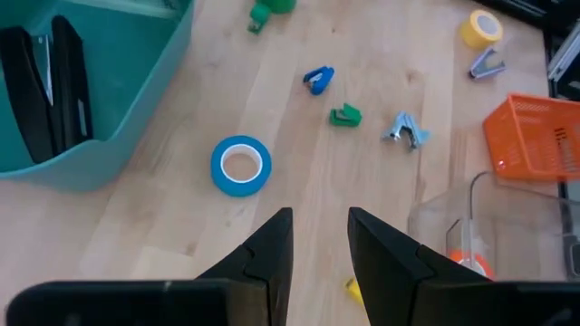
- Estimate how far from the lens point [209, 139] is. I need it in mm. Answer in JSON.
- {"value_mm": 327}
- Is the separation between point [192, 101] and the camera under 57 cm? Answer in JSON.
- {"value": true}
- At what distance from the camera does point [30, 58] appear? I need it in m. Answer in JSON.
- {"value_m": 0.277}
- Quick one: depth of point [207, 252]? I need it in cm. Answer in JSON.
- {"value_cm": 29.1}
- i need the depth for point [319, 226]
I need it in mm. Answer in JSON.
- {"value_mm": 327}
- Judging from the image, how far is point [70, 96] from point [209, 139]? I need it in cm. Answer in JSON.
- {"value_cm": 13.4}
